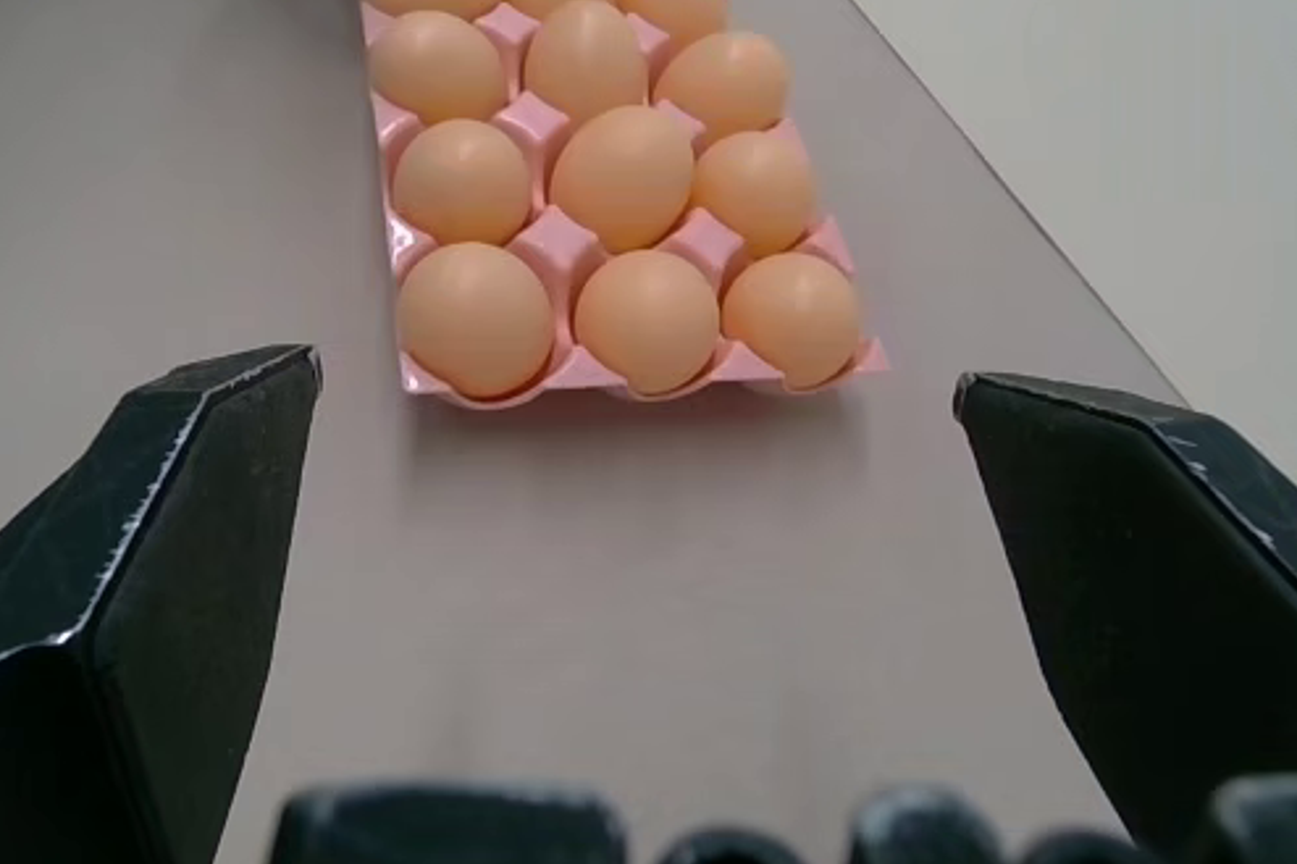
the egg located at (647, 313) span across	3.9 cm
